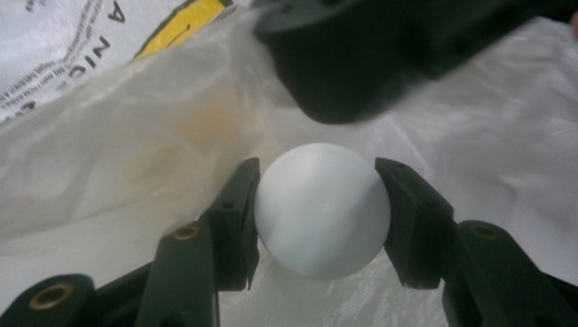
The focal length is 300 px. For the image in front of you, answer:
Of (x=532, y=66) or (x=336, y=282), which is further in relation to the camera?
(x=532, y=66)

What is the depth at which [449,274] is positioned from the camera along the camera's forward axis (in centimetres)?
6.9

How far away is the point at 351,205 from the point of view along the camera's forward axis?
0.073 metres

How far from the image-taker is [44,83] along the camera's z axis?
19.3 centimetres

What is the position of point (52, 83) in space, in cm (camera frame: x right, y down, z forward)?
(-15.7, -5.3, 19.5)

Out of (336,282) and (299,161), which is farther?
(336,282)

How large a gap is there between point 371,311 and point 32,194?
0.181 meters

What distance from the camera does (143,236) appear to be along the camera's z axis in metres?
0.152

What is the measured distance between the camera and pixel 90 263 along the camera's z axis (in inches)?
5.56

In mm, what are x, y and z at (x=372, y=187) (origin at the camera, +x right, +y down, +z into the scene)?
(21, 6, 76)

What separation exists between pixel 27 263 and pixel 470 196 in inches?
9.82

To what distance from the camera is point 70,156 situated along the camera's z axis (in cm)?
15.4

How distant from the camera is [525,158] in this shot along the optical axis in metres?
0.203

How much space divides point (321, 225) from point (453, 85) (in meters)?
0.201

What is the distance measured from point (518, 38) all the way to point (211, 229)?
0.904 feet

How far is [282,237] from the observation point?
0.238 feet

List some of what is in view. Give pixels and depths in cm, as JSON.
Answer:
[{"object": "white ball", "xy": [321, 207], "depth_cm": 7.2}]

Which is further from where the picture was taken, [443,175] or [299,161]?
[443,175]
